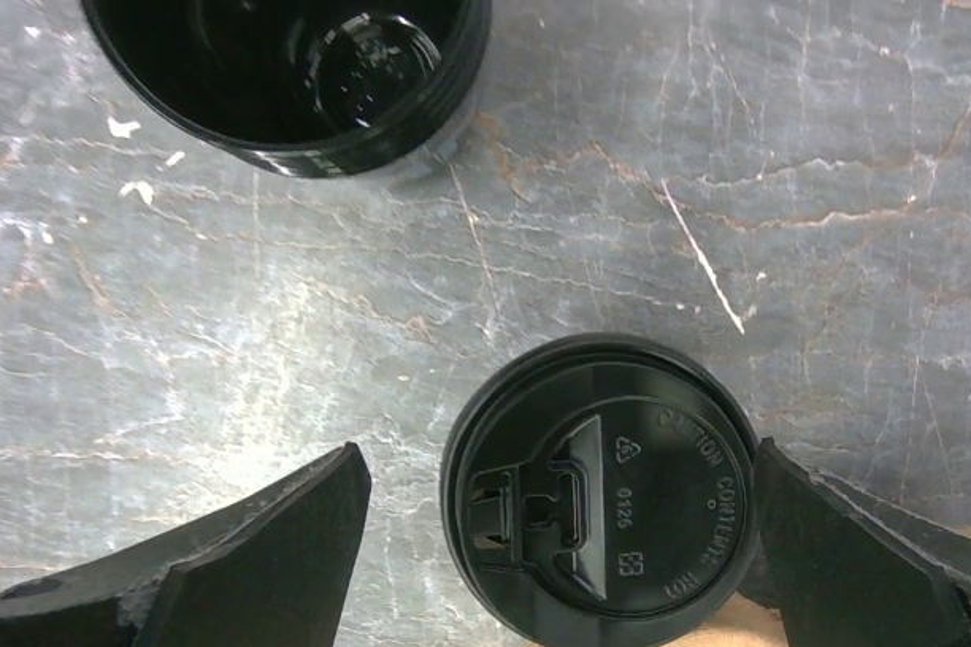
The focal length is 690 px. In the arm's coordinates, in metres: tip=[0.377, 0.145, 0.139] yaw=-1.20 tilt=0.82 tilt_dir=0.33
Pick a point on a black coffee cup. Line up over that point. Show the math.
Black coffee cup: at (324, 86)
Going straight down, the gripper lands at: (555, 441)
Gap right in the picture ≈ -0.078 m
Gap up in the picture ≈ 0.114 m
Picture right, in the arm's axes = (cos(yaw), sin(yaw)) = (cos(-1.20), sin(-1.20)) = (0.362, -0.932)
Picture up, in the arm's axes = (-sin(yaw), cos(yaw)) = (0.932, 0.362)
Move = gap right × picture right + gap up × picture up = -0.078 × (0.362, -0.932) + 0.114 × (0.932, 0.362) = (0.078, 0.114) m
Target = tip + move = (0.377, 0.145) + (0.078, 0.114) = (0.455, 0.259) m
Distance to move = √(0.078² + 0.114²) = 0.138 m
Lined up before the move (within 0.02 m)? 0.138 ≥ 0.02, so no
